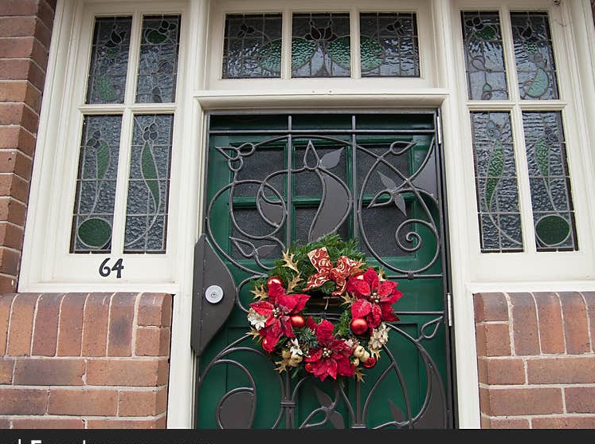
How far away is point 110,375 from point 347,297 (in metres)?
0.99

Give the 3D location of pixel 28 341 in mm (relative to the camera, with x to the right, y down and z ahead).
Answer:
(-1074, 477, 1812)

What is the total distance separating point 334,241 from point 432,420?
0.85m

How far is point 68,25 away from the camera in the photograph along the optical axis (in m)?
2.23

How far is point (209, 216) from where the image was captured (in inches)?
81.2

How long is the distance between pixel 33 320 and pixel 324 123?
150 cm

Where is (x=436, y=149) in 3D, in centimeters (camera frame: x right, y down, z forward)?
(64, -34, 205)

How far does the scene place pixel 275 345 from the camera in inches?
69.9

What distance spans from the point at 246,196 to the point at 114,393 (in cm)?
98

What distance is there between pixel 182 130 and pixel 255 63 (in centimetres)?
52

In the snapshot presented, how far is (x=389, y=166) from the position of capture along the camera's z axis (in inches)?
80.6

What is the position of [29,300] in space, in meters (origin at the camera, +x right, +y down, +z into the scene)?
(-1.09, 0.32, 1.84)

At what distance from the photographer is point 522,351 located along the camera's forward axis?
172cm

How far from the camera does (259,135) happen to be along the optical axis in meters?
2.13

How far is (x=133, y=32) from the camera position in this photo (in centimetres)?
227

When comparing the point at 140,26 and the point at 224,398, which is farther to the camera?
the point at 140,26

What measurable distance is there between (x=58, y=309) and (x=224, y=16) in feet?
5.23

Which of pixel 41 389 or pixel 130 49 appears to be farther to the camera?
pixel 130 49

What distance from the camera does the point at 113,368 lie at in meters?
1.77

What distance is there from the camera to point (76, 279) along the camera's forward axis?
201 centimetres

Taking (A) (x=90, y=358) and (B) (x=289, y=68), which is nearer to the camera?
(A) (x=90, y=358)
